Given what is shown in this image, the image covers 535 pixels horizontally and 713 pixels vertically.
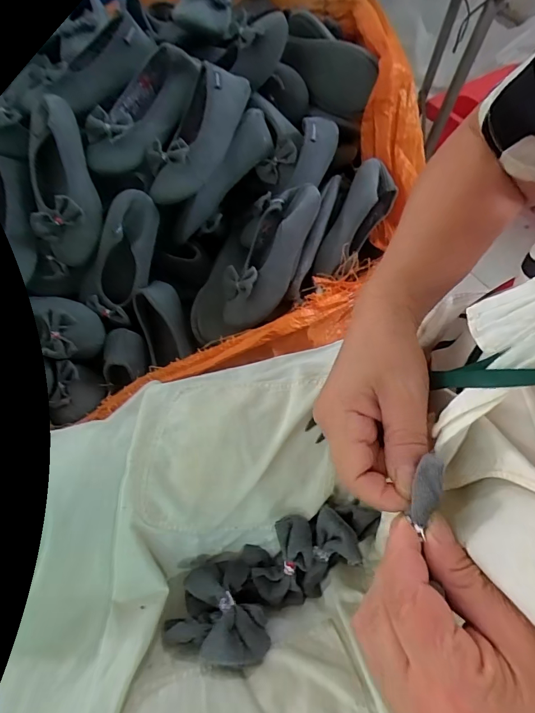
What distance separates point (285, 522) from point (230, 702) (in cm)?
11.4

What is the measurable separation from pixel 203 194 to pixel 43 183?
9.07 inches

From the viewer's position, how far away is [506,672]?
6.40 inches

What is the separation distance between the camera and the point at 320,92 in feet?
2.484

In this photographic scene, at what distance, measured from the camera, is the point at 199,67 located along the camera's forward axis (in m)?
0.655

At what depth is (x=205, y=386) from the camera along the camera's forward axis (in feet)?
1.154

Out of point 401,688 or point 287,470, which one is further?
point 287,470

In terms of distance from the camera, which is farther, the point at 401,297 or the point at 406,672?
the point at 401,297

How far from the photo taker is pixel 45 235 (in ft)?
1.989

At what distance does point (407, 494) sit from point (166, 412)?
0.193m

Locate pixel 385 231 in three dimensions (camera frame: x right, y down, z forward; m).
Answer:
(0.198, -0.210, 0.678)

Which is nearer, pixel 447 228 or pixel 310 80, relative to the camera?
pixel 447 228

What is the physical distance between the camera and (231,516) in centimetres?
31.1

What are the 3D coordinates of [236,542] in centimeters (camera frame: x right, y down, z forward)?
(-2.5, 15.1, 32.8)

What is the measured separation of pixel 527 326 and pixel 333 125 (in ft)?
2.049

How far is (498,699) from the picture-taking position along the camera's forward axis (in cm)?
15.5

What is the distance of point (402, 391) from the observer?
23.0 cm

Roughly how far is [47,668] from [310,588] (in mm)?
200

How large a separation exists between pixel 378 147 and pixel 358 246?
0.601 feet

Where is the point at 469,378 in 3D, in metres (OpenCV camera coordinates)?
(0.106, 0.012, 0.212)

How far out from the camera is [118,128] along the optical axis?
0.617 meters

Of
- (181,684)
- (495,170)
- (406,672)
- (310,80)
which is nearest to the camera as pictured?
(406,672)

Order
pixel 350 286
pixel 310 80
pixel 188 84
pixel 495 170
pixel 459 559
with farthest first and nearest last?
pixel 310 80, pixel 188 84, pixel 350 286, pixel 495 170, pixel 459 559
